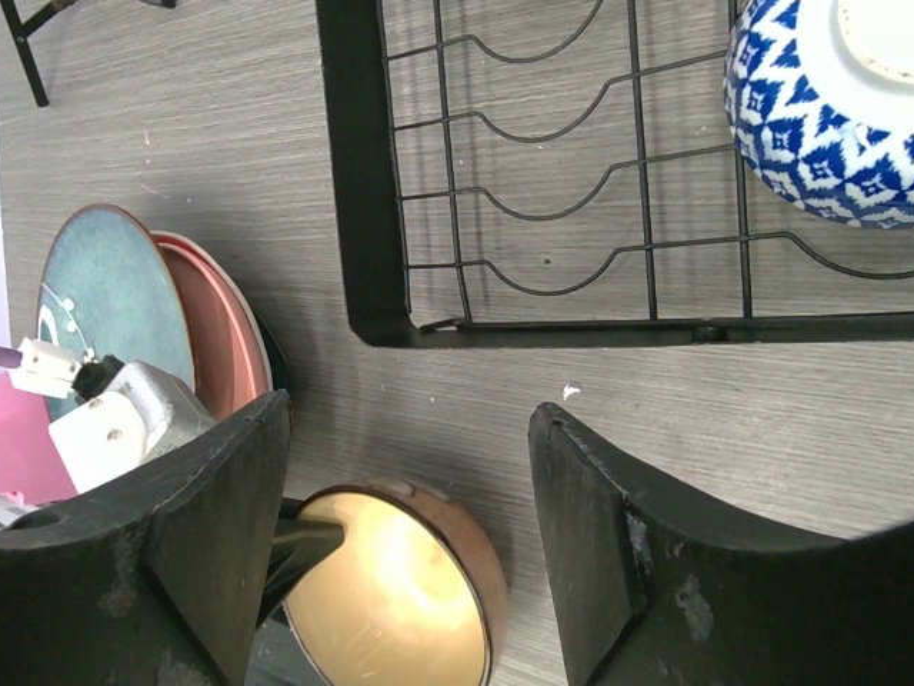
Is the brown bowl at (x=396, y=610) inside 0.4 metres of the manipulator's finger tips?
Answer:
Yes.
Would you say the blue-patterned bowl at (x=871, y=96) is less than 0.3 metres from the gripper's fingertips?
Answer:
Yes.
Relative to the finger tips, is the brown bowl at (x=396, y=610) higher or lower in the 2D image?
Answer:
Lower.
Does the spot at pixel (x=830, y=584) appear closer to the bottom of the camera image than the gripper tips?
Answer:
Yes.
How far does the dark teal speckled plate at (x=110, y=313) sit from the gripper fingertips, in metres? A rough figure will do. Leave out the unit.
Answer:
0.36
